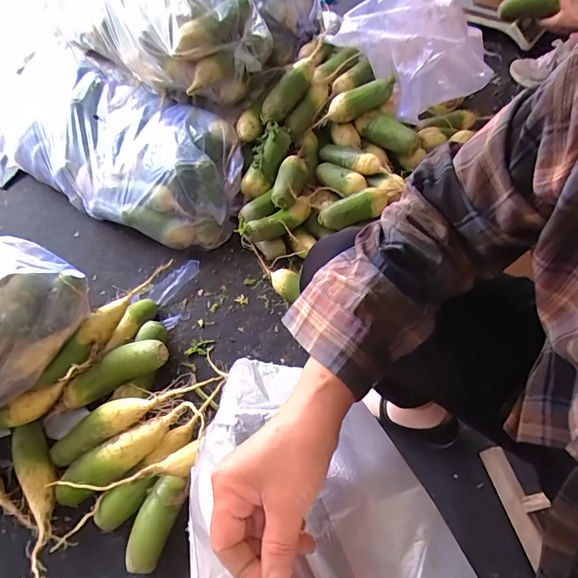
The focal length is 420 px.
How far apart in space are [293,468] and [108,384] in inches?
21.95

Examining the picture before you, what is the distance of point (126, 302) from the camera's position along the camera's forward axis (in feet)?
2.43

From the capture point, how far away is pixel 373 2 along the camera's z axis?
0.97 m

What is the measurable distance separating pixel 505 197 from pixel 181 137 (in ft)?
2.56

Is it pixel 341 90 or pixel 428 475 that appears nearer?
pixel 428 475

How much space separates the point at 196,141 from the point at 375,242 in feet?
2.31

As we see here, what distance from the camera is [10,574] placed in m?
0.66

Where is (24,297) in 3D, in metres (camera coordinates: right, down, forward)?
(-0.408, 0.013, 0.668)

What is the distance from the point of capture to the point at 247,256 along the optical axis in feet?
3.11

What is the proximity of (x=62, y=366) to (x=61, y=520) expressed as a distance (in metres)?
0.24

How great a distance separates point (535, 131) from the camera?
0.25m

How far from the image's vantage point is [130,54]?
1.05m

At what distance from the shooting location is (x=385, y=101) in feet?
3.27

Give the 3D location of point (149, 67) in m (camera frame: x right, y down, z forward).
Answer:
(-0.320, -0.509, 0.960)

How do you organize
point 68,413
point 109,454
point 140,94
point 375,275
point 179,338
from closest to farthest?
point 375,275
point 109,454
point 68,413
point 179,338
point 140,94

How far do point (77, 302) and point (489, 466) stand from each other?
721mm

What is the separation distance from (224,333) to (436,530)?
0.61 meters

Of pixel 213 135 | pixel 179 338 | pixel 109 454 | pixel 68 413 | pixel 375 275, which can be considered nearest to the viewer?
pixel 375 275

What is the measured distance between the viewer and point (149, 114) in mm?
1010

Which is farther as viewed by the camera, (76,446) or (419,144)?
(419,144)

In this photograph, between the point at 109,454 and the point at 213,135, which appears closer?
the point at 109,454

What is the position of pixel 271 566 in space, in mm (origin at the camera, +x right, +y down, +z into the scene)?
(-11, 172, 266)

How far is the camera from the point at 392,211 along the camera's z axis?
36.0 centimetres
